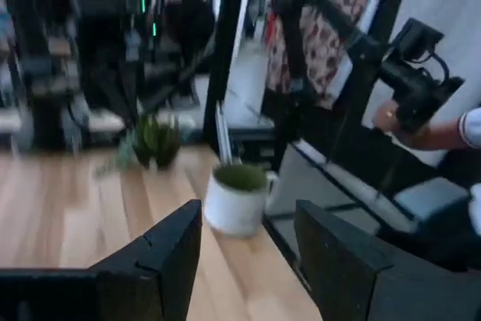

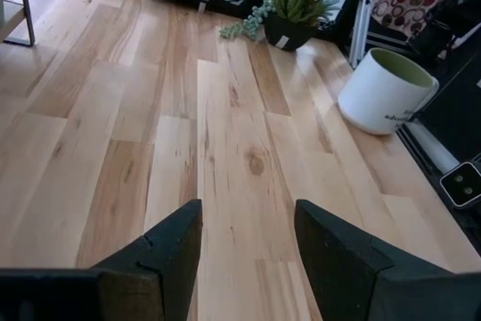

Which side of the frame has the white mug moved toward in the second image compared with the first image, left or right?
right
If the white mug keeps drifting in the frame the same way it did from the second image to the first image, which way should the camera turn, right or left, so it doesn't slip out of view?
left
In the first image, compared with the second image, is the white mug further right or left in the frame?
left
